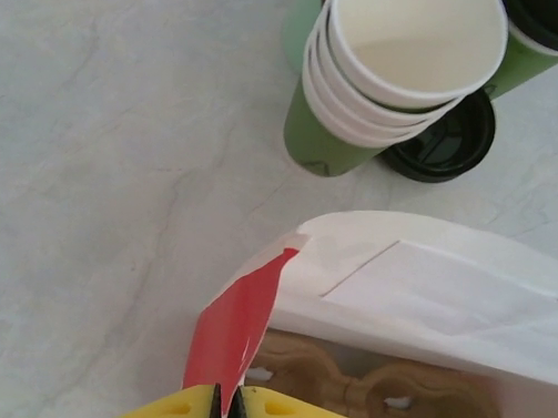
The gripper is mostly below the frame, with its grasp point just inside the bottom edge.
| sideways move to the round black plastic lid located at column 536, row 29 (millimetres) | 197 right |
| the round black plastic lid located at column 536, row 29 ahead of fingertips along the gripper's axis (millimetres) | 238 |
